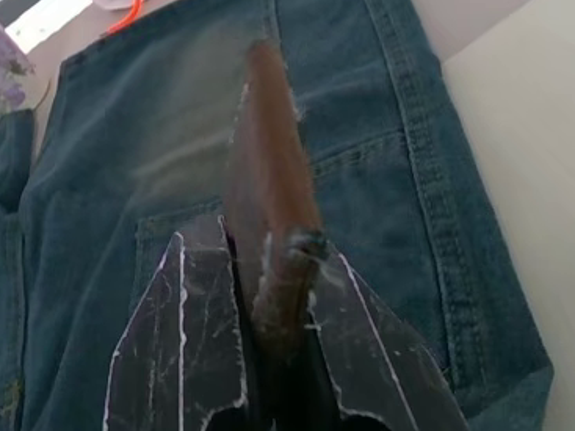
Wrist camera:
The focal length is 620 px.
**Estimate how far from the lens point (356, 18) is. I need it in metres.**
0.358 metres

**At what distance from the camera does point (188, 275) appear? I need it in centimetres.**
7.4 centimetres

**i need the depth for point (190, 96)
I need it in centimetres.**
38.9 centimetres

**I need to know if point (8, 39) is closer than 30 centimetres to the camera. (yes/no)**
No

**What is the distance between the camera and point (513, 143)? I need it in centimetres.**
26.6 centimetres

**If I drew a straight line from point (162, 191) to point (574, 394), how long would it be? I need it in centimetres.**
22.0 centimetres

